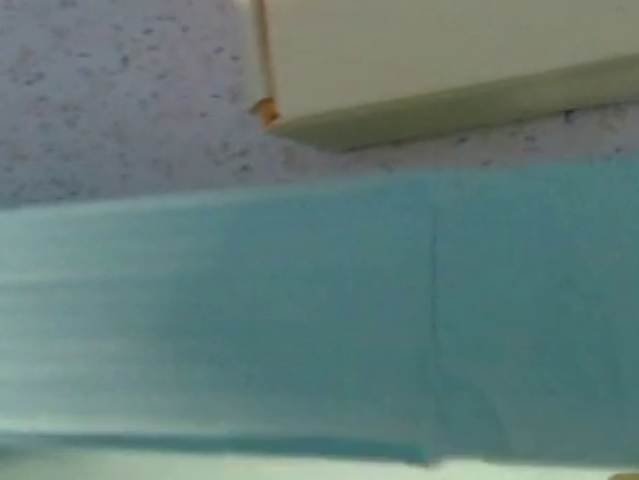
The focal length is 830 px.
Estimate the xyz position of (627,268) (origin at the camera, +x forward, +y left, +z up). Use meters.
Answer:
(0.100, -0.035, -0.003)

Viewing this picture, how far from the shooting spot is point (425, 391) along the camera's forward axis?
10.2 centimetres

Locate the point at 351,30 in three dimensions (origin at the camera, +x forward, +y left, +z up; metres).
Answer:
(0.165, -0.006, 0.042)

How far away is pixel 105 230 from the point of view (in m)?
0.12

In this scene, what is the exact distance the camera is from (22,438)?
116mm

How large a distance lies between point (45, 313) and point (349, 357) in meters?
0.05

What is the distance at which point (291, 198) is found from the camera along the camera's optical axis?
0.363ft

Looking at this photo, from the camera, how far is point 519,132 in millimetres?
197

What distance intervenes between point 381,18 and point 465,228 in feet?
0.24

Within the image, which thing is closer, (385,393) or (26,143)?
(385,393)

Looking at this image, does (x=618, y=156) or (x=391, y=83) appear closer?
(x=391, y=83)

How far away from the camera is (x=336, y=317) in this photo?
10.6 cm

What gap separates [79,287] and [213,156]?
11.0 centimetres

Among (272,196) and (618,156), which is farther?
(618,156)

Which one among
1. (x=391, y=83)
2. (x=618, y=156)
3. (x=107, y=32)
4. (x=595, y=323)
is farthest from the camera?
(x=107, y=32)

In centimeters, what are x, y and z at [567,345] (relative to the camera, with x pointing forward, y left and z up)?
(10.0, -2.8, -1.2)

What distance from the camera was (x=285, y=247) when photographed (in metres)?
0.11

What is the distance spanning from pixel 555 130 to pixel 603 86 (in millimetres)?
25

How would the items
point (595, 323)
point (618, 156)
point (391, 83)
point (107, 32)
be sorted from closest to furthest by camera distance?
point (595, 323)
point (391, 83)
point (618, 156)
point (107, 32)

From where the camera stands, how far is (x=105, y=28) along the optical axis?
0.767 feet

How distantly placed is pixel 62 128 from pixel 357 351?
0.17 meters

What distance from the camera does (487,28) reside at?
0.513ft
